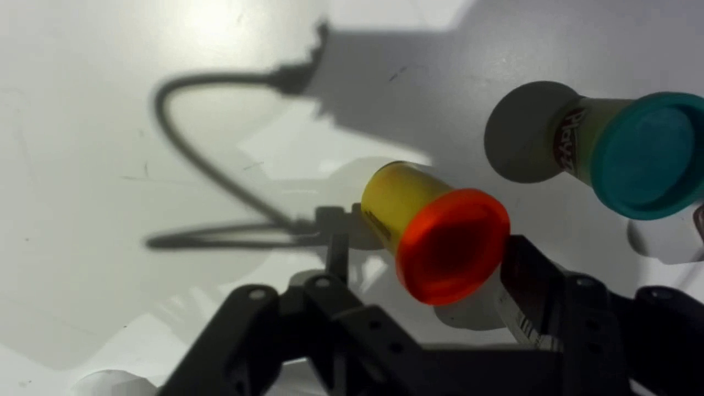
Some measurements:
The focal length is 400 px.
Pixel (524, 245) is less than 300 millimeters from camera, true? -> Yes.
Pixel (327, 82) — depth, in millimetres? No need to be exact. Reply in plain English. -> That's 190 millimeters.
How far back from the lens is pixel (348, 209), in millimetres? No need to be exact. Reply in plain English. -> 213 millimeters, roughly.
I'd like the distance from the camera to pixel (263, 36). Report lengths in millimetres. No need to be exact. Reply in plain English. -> Looks like 181 millimeters.
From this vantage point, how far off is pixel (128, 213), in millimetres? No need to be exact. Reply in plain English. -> Looks like 204 millimeters.
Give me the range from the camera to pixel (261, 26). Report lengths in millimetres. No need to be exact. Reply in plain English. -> About 179 millimeters from the camera.
